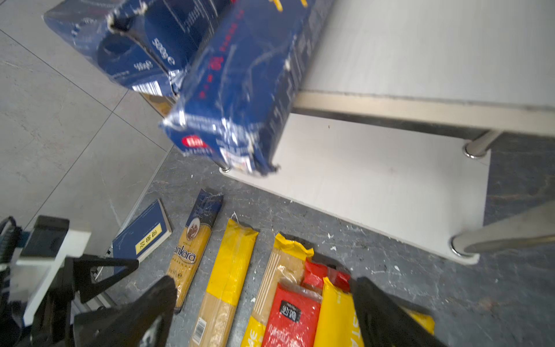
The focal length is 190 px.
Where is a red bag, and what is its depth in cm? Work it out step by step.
Position in the image: (291, 326)
Opposite edges: (270, 314), (317, 323)
Apparent span = sqrt((317 - 270)^2 + (323 - 314)^2) = 48 px
Physical span ≈ 8.4 cm
Depth = focal length * physical span / apparent span = 190 * 8.4 / 48 = 33.2 cm
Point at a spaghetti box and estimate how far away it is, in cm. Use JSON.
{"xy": [224, 122], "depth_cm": 9.2}
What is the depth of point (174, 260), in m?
0.482
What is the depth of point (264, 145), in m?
0.094
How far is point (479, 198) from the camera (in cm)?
30.5
